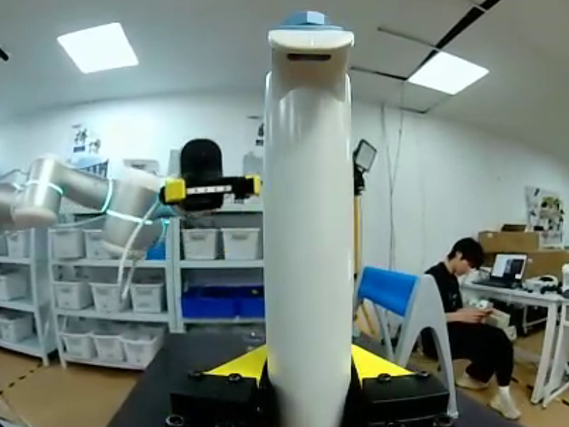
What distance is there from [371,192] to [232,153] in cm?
143.2

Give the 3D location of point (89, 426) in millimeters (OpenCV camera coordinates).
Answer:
(-1220, 1216, 1157)

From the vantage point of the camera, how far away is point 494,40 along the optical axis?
1637 mm

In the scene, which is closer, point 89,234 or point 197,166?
point 197,166

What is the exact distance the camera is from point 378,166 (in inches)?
118.38

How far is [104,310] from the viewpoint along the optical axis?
6.583 feet

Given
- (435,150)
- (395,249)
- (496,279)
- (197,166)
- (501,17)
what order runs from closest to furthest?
1. (197,166)
2. (501,17)
3. (496,279)
4. (395,249)
5. (435,150)

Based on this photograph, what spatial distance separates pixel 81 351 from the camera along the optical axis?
73.64 inches

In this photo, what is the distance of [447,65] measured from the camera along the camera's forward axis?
213.4cm

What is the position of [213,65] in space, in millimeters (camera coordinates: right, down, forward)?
(-667, -1347, 2434)

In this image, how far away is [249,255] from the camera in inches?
87.46

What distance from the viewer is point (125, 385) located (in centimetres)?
178.0

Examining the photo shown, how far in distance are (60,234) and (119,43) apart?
5.172 ft

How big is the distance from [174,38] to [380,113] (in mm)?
2251

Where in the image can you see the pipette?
(307, 265)

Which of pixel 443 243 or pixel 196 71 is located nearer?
pixel 196 71

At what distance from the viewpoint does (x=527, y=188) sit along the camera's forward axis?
3.342m

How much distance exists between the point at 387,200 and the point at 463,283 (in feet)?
4.039
